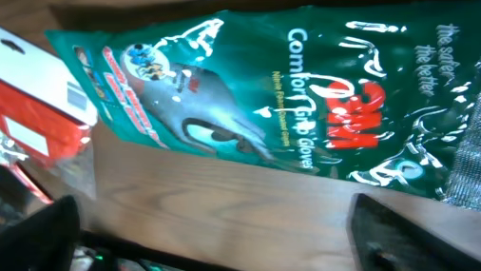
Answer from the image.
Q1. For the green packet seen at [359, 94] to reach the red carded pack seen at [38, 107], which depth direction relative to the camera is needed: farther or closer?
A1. farther

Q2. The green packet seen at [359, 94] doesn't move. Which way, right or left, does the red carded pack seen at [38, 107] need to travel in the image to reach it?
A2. right

